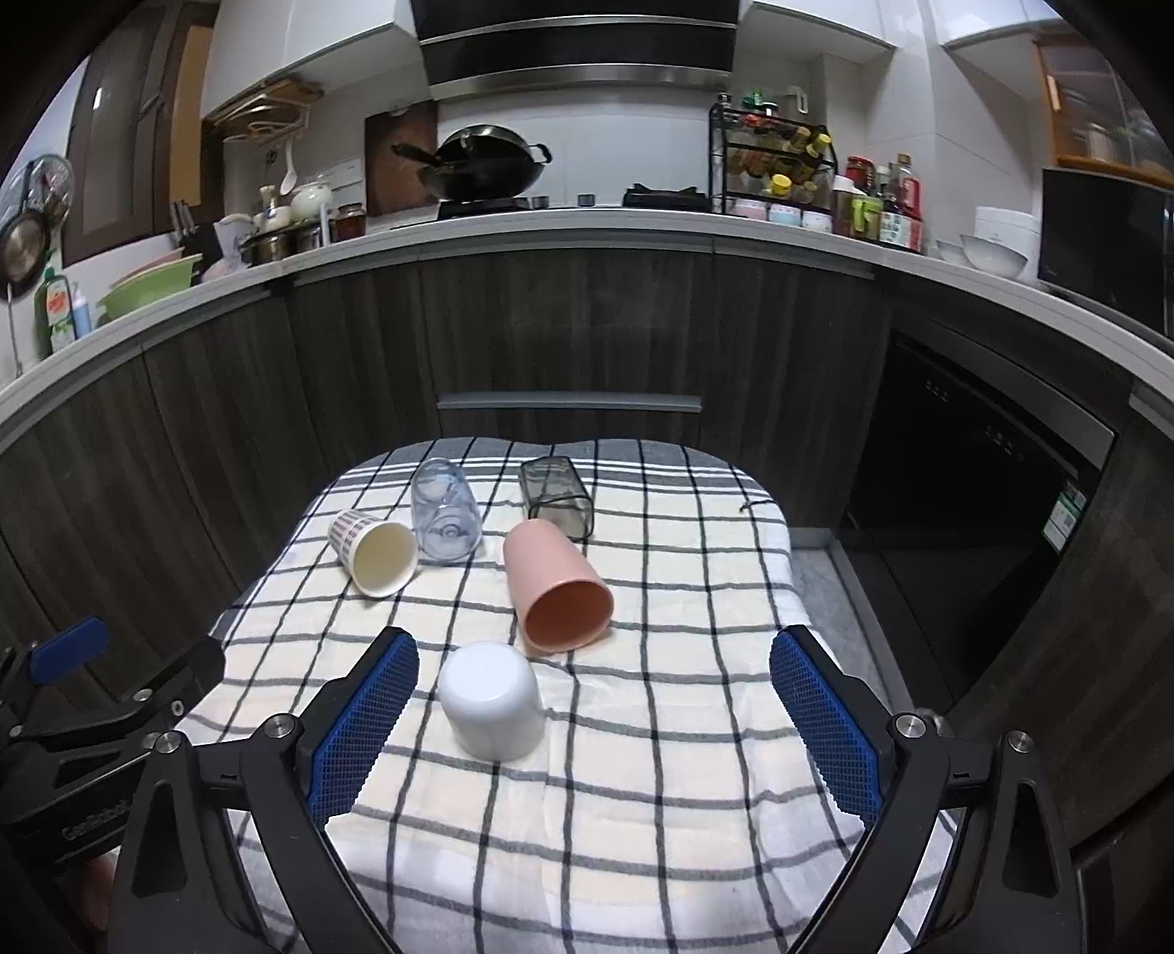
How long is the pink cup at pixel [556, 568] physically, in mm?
117 mm.
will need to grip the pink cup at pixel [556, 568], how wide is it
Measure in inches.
2.6 in.
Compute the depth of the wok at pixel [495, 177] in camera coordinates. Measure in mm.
860 mm.
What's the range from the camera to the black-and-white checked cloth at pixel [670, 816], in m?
0.234 m.
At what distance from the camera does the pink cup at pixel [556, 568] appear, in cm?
33.5 cm.
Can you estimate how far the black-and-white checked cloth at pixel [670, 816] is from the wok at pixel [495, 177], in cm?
119.9 cm.
